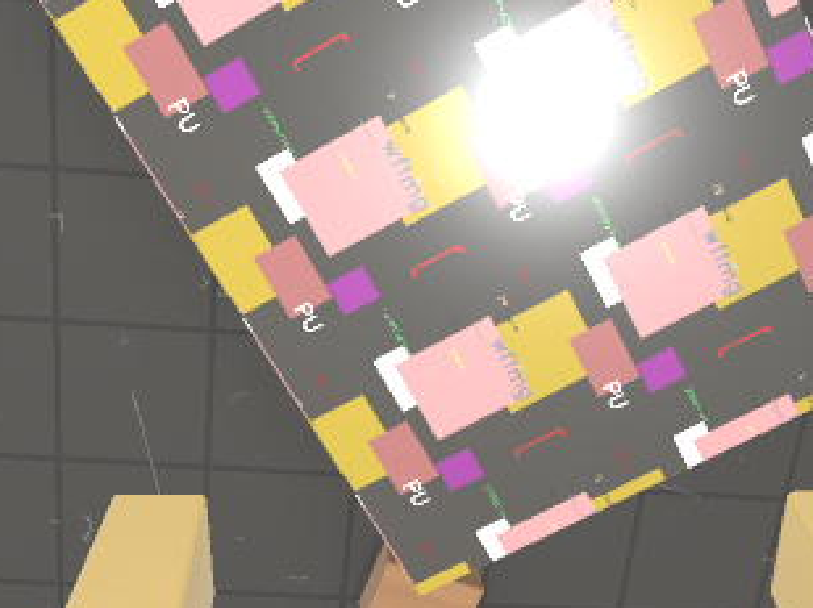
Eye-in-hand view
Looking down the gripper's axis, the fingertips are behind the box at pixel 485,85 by 25 centimetres.
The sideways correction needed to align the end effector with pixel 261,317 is 4 centimetres left.
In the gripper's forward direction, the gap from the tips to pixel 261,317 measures 25 centimetres.
